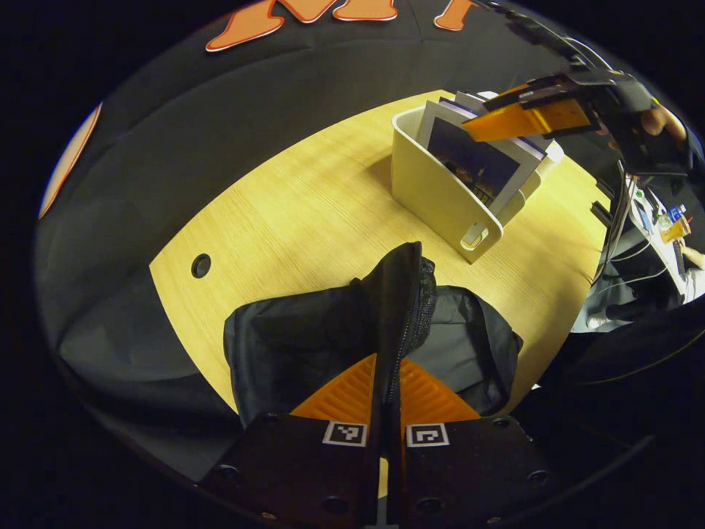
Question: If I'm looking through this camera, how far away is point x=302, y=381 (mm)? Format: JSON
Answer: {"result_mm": 288}

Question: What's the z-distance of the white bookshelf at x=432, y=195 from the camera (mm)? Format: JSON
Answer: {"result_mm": 341}

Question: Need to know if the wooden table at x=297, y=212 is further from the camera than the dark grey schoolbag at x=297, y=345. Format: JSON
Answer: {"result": true}

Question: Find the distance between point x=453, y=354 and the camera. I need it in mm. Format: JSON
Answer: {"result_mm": 317}

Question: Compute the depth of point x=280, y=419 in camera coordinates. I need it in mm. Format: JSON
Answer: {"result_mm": 66}

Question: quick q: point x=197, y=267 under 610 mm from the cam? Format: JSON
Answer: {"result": true}

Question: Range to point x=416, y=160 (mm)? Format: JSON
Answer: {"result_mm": 305}

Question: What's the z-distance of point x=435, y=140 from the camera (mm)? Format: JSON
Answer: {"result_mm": 280}

